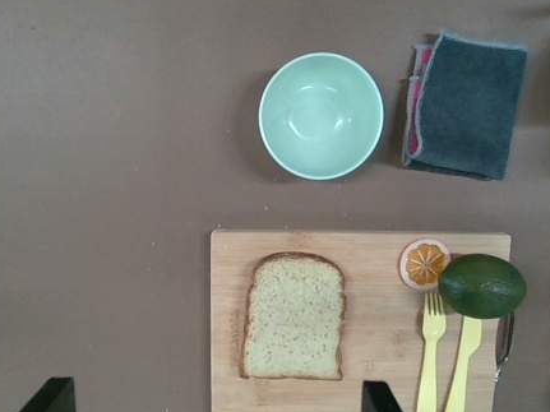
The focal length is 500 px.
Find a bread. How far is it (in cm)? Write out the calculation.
Position in the image: (296, 297)
Edge pixels: (290, 377), (297, 253)
Apparent size = sqrt((297 - 290)^2 + (377 - 253)^2) = 124 px
Real size ≈ 14.2 cm
Depth = focal length * real size / apparent size = 500 * 14.2 / 124 = 57.3 cm
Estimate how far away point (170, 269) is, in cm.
54.9
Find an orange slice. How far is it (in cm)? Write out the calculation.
Position in the image: (424, 259)
Edge pixels: (409, 286), (434, 240)
Apparent size = sqrt((434 - 409)^2 + (286 - 240)^2) = 52 px
Real size ≈ 5.7 cm
Depth = focal length * real size / apparent size = 500 * 5.7 / 52 = 54.8 cm
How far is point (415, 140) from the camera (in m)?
0.500
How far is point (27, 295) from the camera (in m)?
0.551
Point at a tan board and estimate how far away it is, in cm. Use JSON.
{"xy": [382, 346], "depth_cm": 55.6}
